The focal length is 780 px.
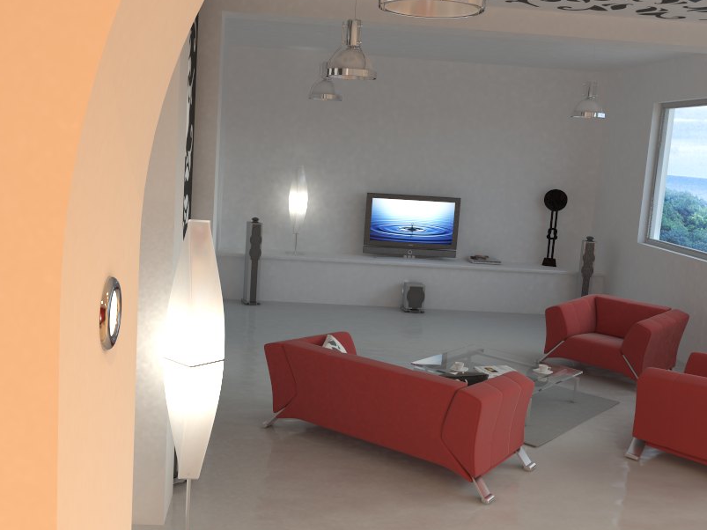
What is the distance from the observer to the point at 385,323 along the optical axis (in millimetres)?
9995

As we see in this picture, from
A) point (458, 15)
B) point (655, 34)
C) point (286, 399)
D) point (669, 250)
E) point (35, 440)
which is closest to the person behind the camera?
point (35, 440)

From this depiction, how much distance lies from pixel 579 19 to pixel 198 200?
3.77 metres

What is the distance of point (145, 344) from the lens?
14.0 feet

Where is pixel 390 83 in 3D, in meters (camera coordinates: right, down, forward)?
(0.53, -2.60, 11.18)

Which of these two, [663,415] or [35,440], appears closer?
[35,440]

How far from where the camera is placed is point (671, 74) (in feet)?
31.7

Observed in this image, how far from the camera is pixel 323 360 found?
5557 mm

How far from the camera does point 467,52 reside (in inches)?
398

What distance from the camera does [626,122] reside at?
426 inches

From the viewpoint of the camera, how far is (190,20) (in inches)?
49.0

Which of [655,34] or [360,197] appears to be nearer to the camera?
[655,34]

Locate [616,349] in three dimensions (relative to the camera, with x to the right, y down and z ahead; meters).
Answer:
(2.62, 0.85, 7.88)

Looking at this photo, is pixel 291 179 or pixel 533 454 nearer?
pixel 533 454

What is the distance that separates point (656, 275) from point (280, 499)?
21.7 feet

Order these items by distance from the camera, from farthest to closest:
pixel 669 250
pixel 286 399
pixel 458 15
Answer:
pixel 669 250 → pixel 286 399 → pixel 458 15

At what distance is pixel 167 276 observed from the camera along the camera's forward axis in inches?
166

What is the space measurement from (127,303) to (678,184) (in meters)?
9.49

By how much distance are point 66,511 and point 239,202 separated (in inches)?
412

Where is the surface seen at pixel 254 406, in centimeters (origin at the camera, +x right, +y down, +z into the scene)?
(-84, 119, 654)

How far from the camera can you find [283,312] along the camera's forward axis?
10.2 meters

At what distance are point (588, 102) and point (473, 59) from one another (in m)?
2.40

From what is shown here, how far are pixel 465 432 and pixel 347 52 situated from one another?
277cm
